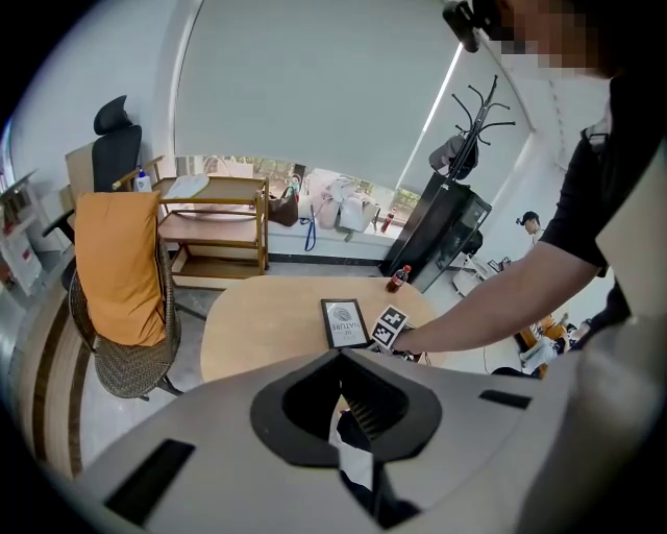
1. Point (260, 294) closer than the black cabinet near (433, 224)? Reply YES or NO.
YES
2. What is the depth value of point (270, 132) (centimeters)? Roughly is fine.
79
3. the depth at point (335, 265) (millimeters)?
1482
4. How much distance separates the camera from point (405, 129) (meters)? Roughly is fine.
0.91
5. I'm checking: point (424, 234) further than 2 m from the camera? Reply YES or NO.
NO
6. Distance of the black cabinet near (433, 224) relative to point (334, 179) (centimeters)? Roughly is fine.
75
